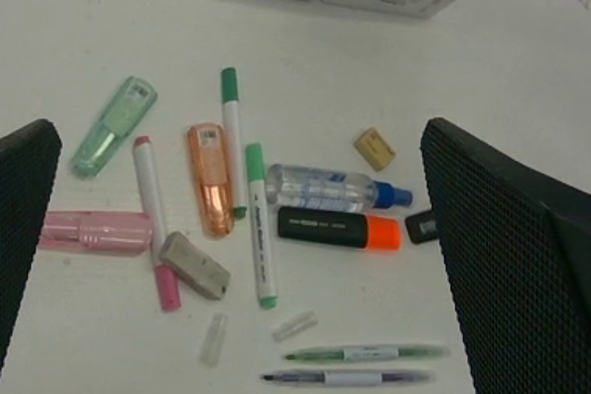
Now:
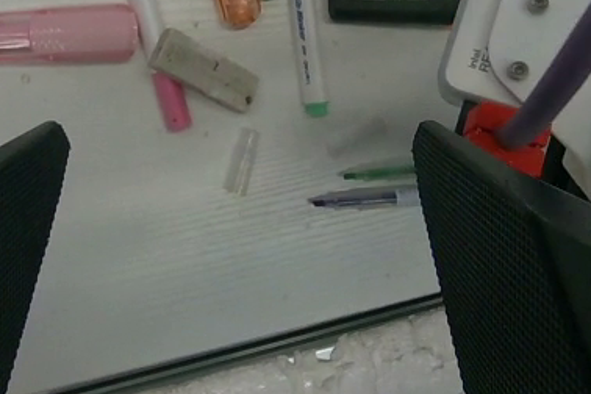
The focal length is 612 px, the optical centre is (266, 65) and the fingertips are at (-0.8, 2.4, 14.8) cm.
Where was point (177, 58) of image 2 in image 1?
[180, 253]
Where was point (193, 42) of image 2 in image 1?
[189, 243]
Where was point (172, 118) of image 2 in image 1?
[169, 299]
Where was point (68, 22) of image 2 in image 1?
[104, 222]
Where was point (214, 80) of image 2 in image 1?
[202, 272]
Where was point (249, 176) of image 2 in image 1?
[219, 352]
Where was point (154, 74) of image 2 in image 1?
[157, 266]
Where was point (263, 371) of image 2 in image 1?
out of view
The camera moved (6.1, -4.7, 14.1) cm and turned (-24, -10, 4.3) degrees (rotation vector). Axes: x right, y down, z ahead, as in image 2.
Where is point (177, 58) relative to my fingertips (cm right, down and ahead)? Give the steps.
Same point in image 1: (180, 253)
Lens distortion: small
Corrected for the turn = (180, 253) rotated by (24, 10, -4.3) degrees = (294, -8)
Parallax in x = 294 - 177 = 117 px
Pixels from centre = 294 - 266 = 28 px
Depth = (focal length · move right - pixels from centre · move ahead) / parallax = (612 · 6.1 - 28 · 14.1) / 117 = (3733.2 - 394.8) / 117 = 3338.4 / 117 = 28.5 cm
Right of the camera = (x - centre x) · depth / focal length = (177 - 266) · 28.5 / 612 = -4.1 cm
Down from the camera = (y - centre y) · depth / focal length = (58 - 65) · 28.5 / 612 = -0.3 cm
From the fingertips = (right, down, depth) - fingertips = (-4.1, -0.3, 28.5) - (-0.8, 2.4, 14.8) = (-3.3, -2.7, 13.7) cm
Is that point where the fingertips would close? no
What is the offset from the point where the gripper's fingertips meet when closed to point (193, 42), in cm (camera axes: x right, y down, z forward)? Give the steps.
Same point in image 1: (189, 243)
Lens distortion: small
Corrected for the turn = (189, 243) rotated by (24, 10, -4.3) degrees = (302, -18)
Parallax in x = 302 - 193 = 109 px
Pixels from centre = 302 - 266 = 36 px
Depth = (focal length · move right - pixels from centre · move ahead) / parallax = (612 · 6.1 - 36 · 14.1) / 109 = (3733.2 - 507.6) / 109 = 3225.6 / 109 = 29.6 cm
Right of the camera = (x - centre x) · depth / focal length = (193 - 266) · 29.6 / 612 = -3.5 cm
Down from the camera = (y - centre y) · depth / focal length = (42 - 65) · 29.6 / 612 = -1.1 cm
From the fingertips = (right, down, depth) - fingertips = (-3.5, -1.1, 29.6) - (-0.8, 2.4, 14.8) = (-2.7, -3.5, 14.8) cm
Is that point where the fingertips would close? no
